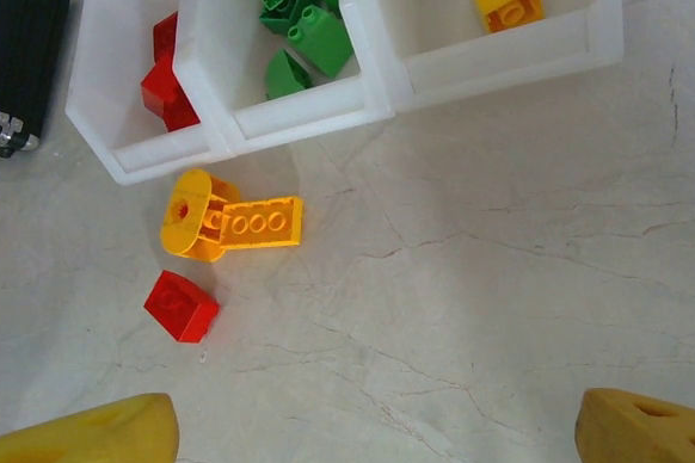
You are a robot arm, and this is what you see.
Input: Ranking the objects by how close they appear to the image's bottom edge, closest first, does the green lego at <319, 36> rank above the orange lego at <258, 223>?
Output: no
Input: If the wrist camera were remounted upside down, on which side of the gripper would the orange lego at <258, 223> show up in its photos, left or right?
Output: right
Input: Quick one, camera's view: which side of the orange lego at <258, 223> is farther from the gripper, right or left?
Output: left
